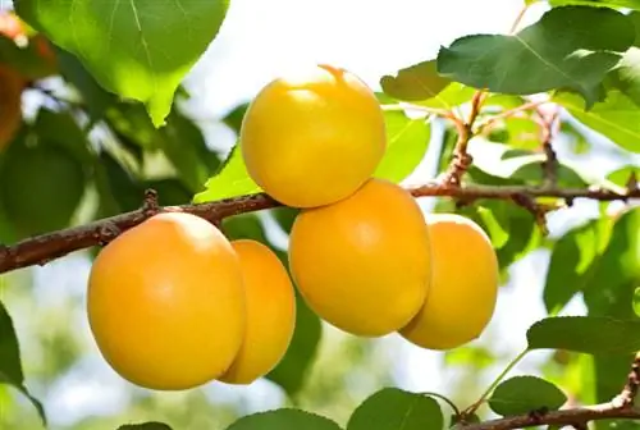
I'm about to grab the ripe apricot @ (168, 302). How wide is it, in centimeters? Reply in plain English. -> The width of the ripe apricot @ (168, 302) is 4.8 cm.
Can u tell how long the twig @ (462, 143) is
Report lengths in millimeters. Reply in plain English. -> The actual length of the twig @ (462, 143) is close to 33 mm.
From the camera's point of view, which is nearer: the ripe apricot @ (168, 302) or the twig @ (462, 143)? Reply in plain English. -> Of the two, the ripe apricot @ (168, 302) and the twig @ (462, 143), the one nearest the camera is the ripe apricot.
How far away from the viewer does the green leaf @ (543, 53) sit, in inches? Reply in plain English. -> In this image, the depth of the green leaf @ (543, 53) is roughly 18.8 in.
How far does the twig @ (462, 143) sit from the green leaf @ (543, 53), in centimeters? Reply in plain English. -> The 3D distance between the green leaf @ (543, 53) and the twig @ (462, 143) comes to 8.1 cm.
